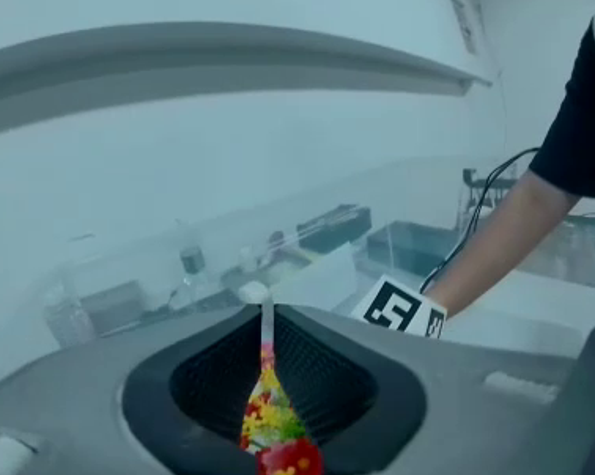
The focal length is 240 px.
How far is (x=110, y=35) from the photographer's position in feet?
1.127

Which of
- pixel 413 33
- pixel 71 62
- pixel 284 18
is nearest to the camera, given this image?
pixel 71 62

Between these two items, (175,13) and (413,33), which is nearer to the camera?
(175,13)

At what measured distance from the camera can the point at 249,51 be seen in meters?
0.636

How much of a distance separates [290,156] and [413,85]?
977 millimetres

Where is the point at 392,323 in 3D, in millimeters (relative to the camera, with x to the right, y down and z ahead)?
(96, 89, 236)

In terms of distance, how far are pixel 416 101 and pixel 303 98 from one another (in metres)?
0.833

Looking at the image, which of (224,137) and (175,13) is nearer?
(175,13)

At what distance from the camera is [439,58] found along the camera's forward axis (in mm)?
1064

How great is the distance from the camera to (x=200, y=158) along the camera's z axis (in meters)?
0.651

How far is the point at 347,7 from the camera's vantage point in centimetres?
64.9

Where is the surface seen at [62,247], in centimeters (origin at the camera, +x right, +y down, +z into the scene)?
(-65.4, 6.2, 49.7)

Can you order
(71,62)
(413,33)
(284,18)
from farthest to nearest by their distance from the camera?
(413,33) → (284,18) → (71,62)

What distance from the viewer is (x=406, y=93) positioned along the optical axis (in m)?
1.120

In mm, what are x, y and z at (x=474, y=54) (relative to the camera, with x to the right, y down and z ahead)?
(1599, -1486, 1424)

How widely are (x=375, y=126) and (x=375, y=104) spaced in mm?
111

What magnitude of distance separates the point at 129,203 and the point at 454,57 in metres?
2.014

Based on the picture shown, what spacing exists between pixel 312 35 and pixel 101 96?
0.700m

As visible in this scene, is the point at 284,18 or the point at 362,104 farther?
the point at 362,104

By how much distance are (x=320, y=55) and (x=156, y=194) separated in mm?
819

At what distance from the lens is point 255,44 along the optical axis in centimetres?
61.4

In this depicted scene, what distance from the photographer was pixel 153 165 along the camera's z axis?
58.5 centimetres

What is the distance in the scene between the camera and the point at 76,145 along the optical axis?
45.4 cm
